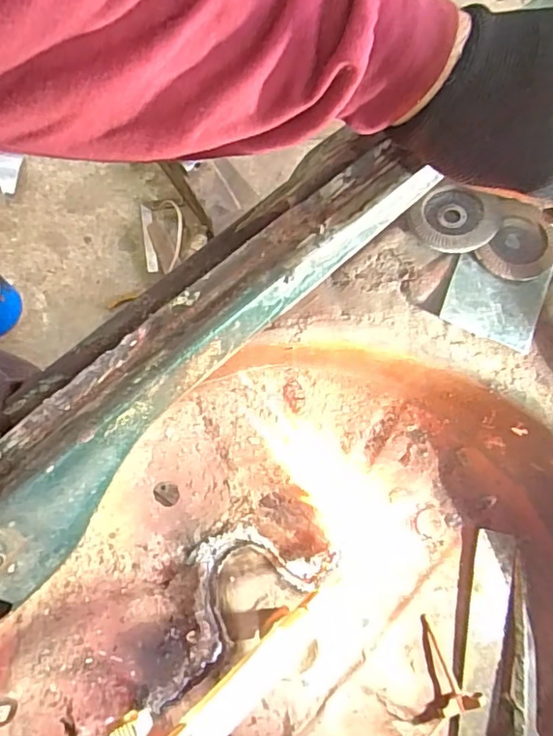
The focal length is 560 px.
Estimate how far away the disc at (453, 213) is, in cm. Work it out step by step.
Opposite edges: (404, 217), (502, 217)
True size ~ 9.4 cm
Size in the image = 502 - 404 = 98 px
Distance = focal length * true size / size in the image = 560 * 9.4 / 98 = 53.7 cm
